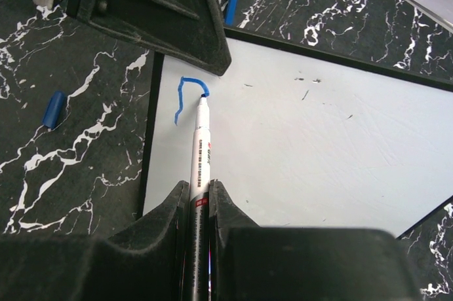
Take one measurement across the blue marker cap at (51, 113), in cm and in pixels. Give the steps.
True span ≈ 4.2 cm
Edge pixels: (47, 126), (60, 91)
Span in pixels = √((60 − 47)² + (126 − 91)²) = 37 px
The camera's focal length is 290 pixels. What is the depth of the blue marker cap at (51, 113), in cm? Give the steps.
Distance = focal length × true span ÷ span in pixels = 290 × 4.2 ÷ 37 = 32.9 cm
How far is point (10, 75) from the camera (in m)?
0.307
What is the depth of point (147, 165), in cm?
23.3
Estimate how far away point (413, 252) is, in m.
0.385
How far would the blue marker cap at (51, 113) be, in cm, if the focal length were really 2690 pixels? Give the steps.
Distance = focal length × true span ÷ span in pixels = 2690 × 4.2 ÷ 37 = 305.4 cm
